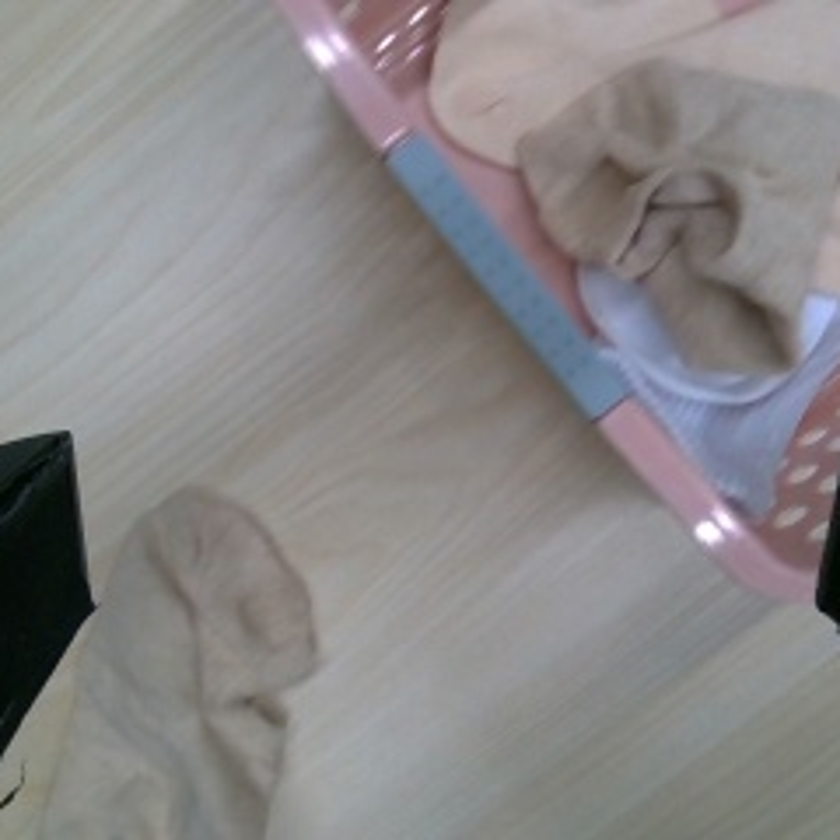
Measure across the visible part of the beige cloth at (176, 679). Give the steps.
Actual size ≈ 7.2 cm
Endpoints: (86, 653), (280, 711)
Apparent size = √((280 - 86)² + (711 - 653)²) = 202 px
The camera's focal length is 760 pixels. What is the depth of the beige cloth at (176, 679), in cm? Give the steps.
Depth = focal length × actual size / apparent size = 760 × 7.2 / 202 = 27.1 cm
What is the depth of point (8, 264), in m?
0.264
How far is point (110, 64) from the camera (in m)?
0.261
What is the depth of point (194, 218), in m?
0.262
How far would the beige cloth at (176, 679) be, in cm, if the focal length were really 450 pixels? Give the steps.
Depth = focal length × actual size / apparent size = 450 × 7.2 / 202 = 16.0 cm
